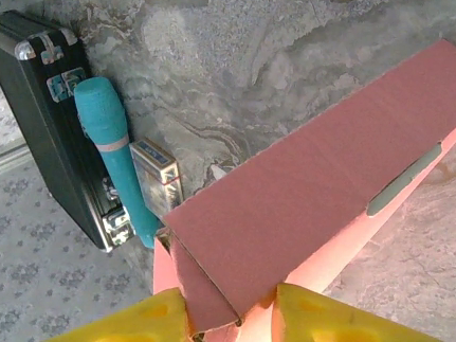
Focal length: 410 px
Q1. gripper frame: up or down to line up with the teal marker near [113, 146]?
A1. down

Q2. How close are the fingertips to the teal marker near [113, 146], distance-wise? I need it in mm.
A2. 362 millimeters

